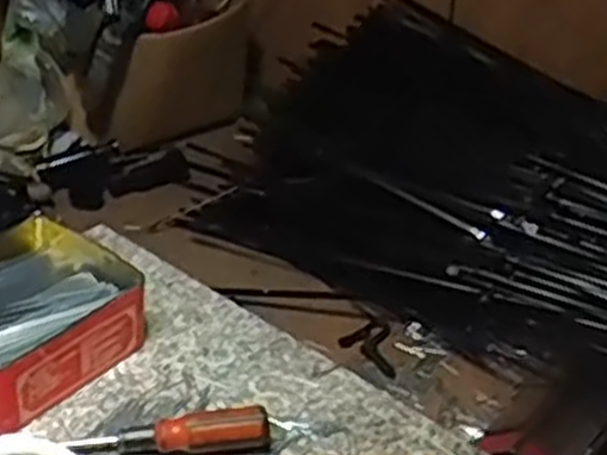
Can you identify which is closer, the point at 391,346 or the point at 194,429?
the point at 194,429

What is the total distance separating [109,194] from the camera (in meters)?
0.769

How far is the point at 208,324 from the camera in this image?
0.607 meters

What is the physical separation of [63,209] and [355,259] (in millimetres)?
238

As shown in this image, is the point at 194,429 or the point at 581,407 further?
the point at 581,407

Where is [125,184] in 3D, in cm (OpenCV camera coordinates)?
(-14.5, -3.5, 77.2)

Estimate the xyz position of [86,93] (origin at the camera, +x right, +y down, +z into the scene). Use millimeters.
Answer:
(-174, -107, 763)

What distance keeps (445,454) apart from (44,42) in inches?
18.05

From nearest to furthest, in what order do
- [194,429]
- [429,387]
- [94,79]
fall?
[194,429], [429,387], [94,79]

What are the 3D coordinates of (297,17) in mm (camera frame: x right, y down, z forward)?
(-7, -183, 862)

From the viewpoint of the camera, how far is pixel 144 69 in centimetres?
78.8

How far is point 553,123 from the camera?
0.705 m

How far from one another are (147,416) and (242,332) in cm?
9.5

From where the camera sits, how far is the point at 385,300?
67.7 cm

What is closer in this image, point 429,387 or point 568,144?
point 429,387

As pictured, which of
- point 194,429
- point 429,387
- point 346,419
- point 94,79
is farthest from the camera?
point 94,79

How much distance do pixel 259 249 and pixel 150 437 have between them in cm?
26.9

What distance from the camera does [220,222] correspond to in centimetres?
75.8

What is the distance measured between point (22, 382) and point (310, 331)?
0.722 feet

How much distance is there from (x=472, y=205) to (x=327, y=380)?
19.3 cm

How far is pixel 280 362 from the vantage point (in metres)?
0.583

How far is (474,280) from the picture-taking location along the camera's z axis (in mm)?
660

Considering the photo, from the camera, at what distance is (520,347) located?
62.4cm
